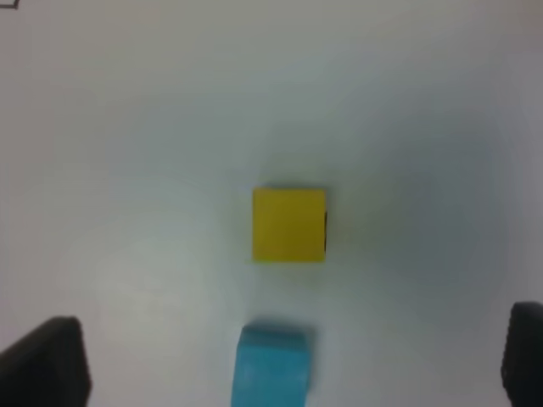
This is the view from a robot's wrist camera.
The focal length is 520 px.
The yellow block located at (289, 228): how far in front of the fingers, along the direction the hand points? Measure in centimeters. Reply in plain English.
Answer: Depth-wise, along the approach, the yellow block located at (289, 228) lies in front of the fingers by 15.3 centimeters.
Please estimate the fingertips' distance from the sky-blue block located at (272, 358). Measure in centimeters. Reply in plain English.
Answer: The distance separating the sky-blue block located at (272, 358) from the fingertips is 16.9 centimeters.
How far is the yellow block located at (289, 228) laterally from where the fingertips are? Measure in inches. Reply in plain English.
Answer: The off-center distance of the yellow block located at (289, 228) from the gripper centerline is 0.4 inches to the right.
